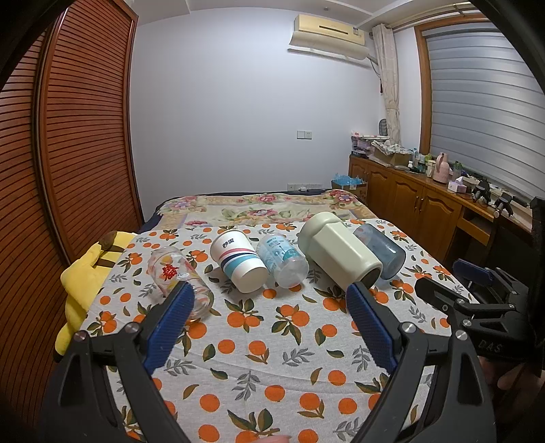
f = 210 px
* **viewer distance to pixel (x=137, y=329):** 0.07 meters
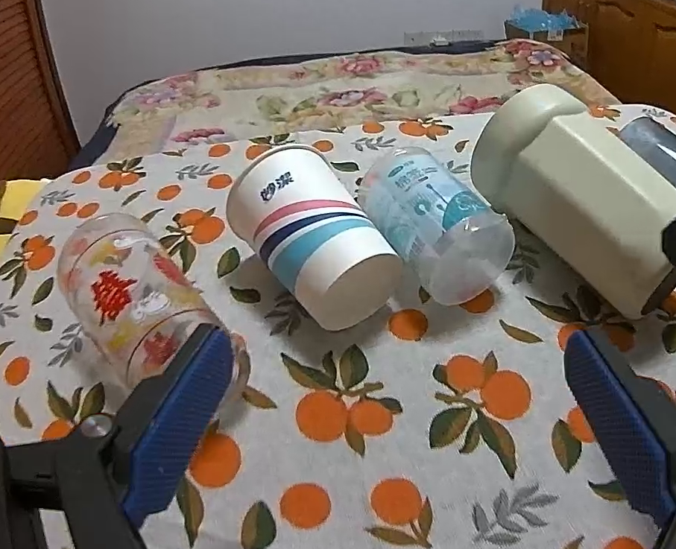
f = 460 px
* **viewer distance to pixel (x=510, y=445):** 0.18 meters
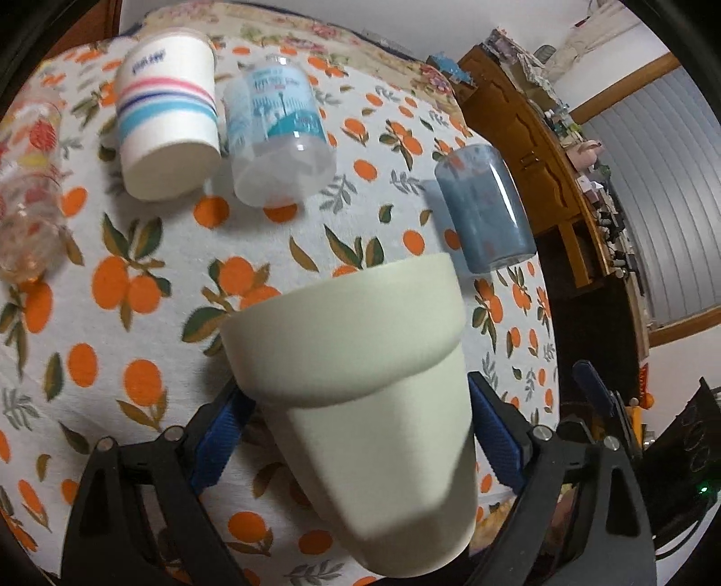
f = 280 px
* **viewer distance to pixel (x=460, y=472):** 0.08 meters
